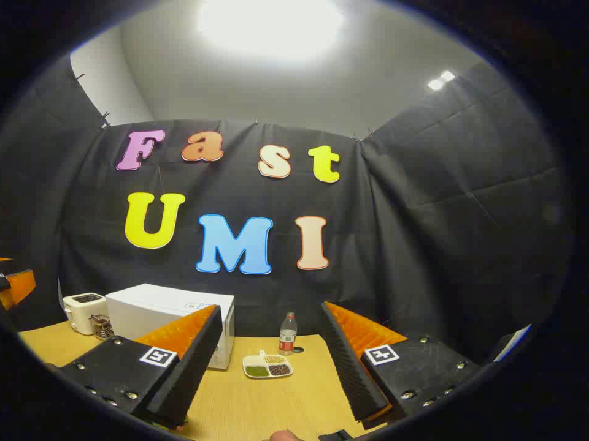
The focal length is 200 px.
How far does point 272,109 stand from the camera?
218.8 cm

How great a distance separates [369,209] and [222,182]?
803 mm

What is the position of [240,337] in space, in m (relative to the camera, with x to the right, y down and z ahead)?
(-0.221, 0.587, 0.702)

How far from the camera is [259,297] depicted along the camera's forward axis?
83.2cm

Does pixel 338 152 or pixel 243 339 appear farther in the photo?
pixel 338 152

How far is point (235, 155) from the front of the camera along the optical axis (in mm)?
982

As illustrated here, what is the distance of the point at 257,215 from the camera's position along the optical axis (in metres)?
0.932

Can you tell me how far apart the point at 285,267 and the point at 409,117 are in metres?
1.096

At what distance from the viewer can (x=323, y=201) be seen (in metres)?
1.046

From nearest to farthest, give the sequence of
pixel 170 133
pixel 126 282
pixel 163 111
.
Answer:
1. pixel 126 282
2. pixel 170 133
3. pixel 163 111

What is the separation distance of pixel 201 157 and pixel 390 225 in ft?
3.477

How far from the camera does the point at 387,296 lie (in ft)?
2.654

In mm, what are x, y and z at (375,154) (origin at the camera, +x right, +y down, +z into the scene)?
(502, -451, 1061)

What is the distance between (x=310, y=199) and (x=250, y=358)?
2.872ft

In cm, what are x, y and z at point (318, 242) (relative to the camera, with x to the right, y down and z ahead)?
(12.3, 12.3, 97.6)

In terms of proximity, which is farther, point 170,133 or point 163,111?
point 163,111

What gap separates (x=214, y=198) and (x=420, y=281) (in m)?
1.042

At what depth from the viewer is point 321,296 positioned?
35.38 inches

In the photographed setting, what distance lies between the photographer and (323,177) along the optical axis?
3.573ft

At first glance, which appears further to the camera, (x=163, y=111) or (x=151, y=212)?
(x=163, y=111)

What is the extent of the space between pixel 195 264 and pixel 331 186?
84.8 centimetres

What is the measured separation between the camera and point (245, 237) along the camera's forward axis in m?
0.889

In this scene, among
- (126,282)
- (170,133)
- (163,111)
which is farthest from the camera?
(163,111)
